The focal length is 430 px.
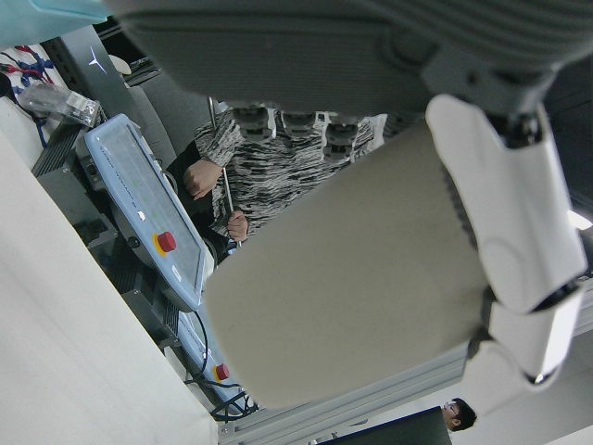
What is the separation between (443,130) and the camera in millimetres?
78

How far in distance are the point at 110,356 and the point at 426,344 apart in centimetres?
39.7

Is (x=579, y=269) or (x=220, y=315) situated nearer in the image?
(x=579, y=269)

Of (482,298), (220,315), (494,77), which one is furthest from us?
(220,315)

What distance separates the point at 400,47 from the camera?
2.98 inches

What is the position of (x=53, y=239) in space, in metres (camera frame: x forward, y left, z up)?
(0.407, 0.233, -0.018)

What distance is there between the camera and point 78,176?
53.8cm

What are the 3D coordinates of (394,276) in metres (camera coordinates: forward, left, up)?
(0.106, -0.024, -0.014)

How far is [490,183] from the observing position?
0.246 feet

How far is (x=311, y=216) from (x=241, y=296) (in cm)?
3.0

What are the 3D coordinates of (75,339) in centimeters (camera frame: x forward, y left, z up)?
(38.1, 19.8, -10.6)

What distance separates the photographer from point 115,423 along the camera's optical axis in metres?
0.390

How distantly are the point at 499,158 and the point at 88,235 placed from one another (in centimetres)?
59.8

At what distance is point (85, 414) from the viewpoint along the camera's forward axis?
35.7cm

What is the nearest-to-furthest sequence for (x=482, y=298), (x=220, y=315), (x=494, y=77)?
(x=494, y=77) < (x=482, y=298) < (x=220, y=315)

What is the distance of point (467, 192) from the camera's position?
8.0 cm

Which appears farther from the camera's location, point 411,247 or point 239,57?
point 411,247

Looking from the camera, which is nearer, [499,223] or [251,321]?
[499,223]

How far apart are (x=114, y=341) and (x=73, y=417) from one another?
4.10 inches

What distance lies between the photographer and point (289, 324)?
4.55 inches

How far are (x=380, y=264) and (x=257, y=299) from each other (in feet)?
0.116

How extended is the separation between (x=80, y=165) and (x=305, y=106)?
1.775ft

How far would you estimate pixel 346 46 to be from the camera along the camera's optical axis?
0.075 meters
